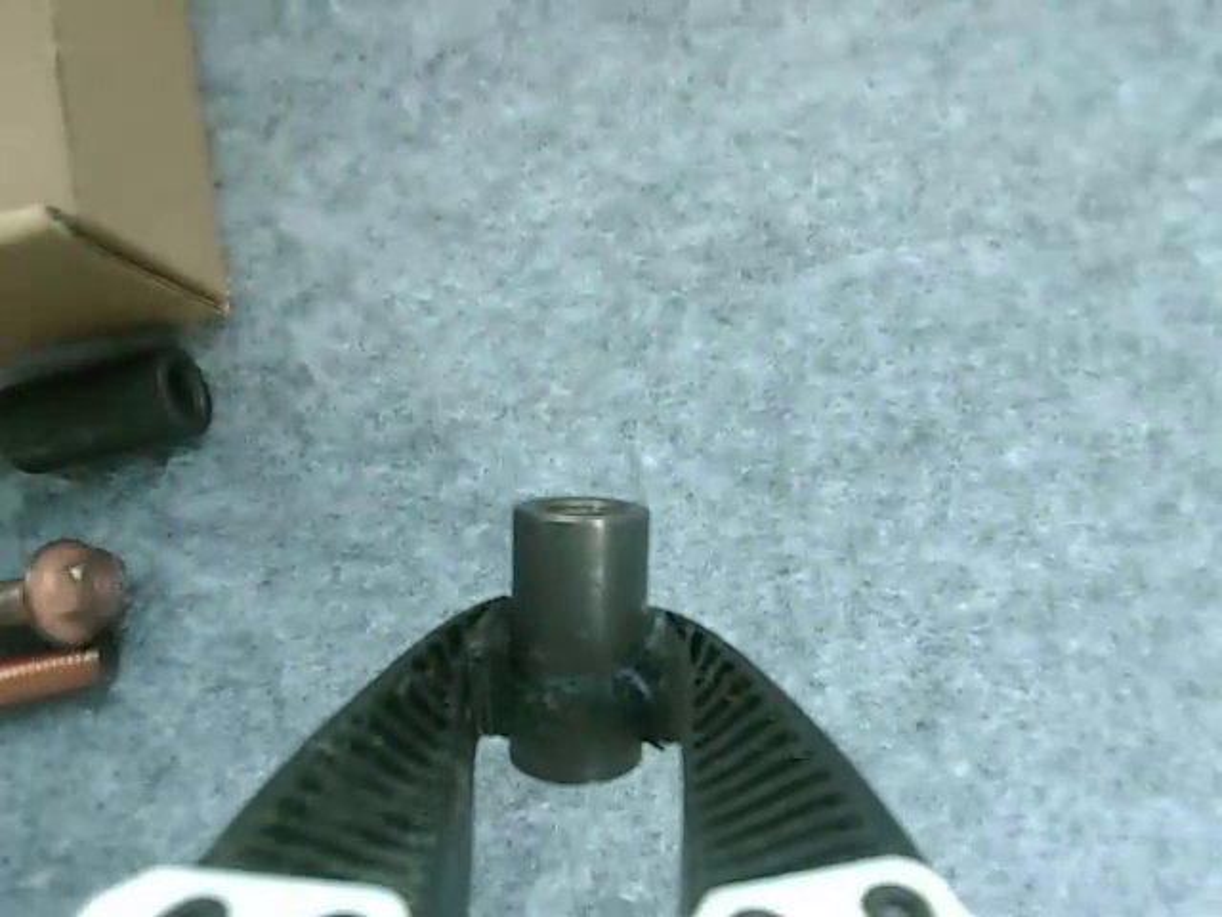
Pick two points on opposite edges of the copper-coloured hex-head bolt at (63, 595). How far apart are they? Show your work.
Actual size: about 1.9 cm
Endpoints: (48, 638), (82, 543)
Apparent size = sqrt((82 - 48)^2 + (638 - 543)^2) = 101 px
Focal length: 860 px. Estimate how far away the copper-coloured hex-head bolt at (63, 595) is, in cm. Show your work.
Depth = focal length * actual size / apparent size = 860 * 1.9 / 101 = 16.2 cm
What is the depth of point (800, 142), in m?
0.177
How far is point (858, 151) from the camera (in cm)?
17.6
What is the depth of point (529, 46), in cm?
18.0
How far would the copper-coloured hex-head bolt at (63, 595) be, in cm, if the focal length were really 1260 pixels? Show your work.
Depth = focal length * actual size / apparent size = 1260 * 1.9 / 101 = 23.7 cm
